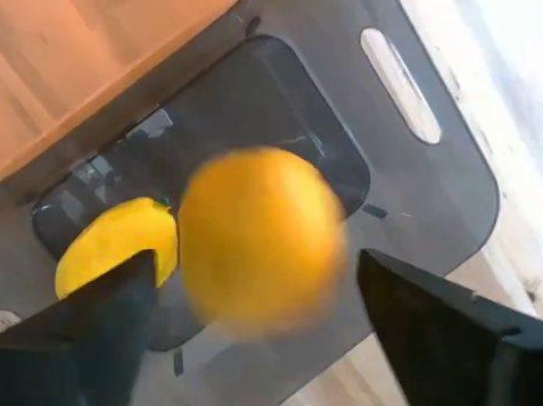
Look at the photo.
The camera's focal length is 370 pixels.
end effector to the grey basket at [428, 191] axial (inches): 4.9
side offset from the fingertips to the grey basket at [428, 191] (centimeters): right: 11.4
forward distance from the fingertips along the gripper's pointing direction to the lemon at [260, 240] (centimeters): 1.6
